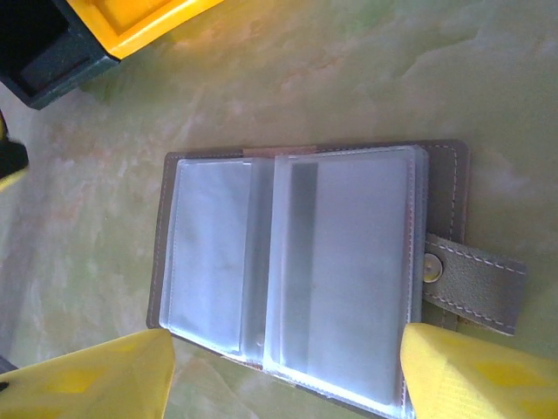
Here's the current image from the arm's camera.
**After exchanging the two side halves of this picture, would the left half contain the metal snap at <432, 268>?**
Yes

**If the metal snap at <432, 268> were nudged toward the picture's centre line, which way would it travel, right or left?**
Left

